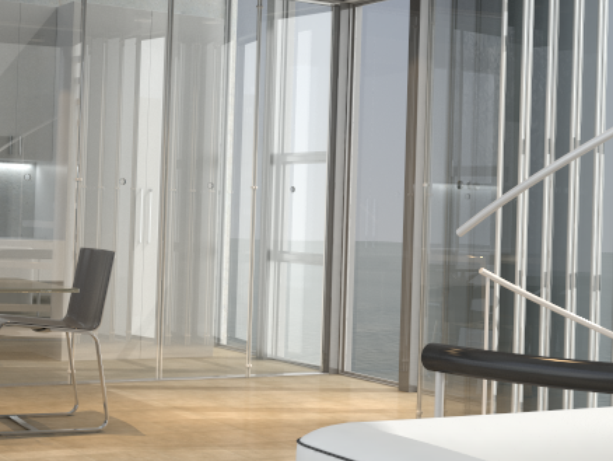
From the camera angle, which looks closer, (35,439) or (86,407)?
(35,439)

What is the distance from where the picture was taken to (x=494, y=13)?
250 inches

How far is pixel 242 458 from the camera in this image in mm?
5788

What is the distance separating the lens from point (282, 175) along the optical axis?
879cm

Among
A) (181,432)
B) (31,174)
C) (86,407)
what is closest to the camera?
(181,432)

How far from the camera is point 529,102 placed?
6397mm

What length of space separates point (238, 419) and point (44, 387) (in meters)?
1.55

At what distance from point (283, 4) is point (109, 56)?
4.66 ft

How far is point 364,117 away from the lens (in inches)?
353

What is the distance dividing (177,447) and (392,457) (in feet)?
12.6

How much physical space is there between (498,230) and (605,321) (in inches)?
37.4

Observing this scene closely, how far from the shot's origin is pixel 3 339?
25.3 feet

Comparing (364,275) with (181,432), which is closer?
(181,432)

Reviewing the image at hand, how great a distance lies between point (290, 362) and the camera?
350 inches

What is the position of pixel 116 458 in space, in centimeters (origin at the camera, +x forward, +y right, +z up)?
(564, -86, -104)

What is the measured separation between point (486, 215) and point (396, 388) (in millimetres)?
4190

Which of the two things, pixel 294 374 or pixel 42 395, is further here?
pixel 294 374

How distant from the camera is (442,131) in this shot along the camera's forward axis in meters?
6.73

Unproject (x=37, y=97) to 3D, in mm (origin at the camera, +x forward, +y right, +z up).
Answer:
(7761, -1712, 845)

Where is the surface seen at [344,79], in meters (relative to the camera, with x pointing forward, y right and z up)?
(9.06, 0.28, 1.10)

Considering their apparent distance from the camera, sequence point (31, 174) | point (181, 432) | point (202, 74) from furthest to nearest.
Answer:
point (202, 74)
point (31, 174)
point (181, 432)

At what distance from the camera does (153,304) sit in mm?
8289

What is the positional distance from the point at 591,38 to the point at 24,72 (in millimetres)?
3435
